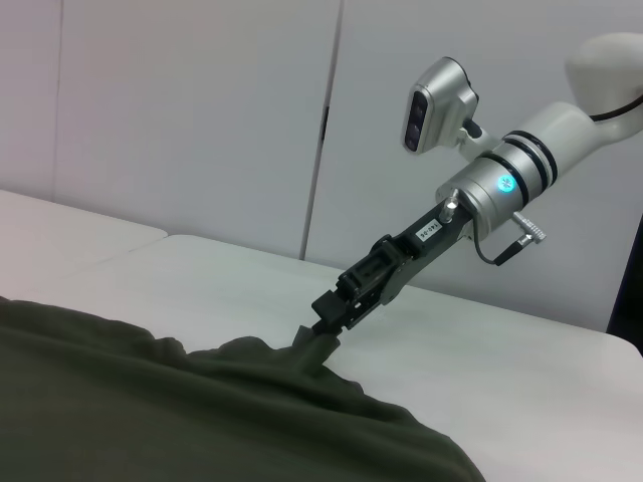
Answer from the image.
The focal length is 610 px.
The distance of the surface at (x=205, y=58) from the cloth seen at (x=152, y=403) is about 0.510m.
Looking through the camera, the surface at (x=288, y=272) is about 0.760m away.
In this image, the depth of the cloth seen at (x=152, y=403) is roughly 0.415m.
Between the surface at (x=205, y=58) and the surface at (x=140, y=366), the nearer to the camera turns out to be the surface at (x=140, y=366).
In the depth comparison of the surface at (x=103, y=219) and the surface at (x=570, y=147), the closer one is the surface at (x=570, y=147).
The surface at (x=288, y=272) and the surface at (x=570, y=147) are 0.366m apart.
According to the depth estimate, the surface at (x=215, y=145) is 0.816m from the camera.
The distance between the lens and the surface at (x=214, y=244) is 0.828m.
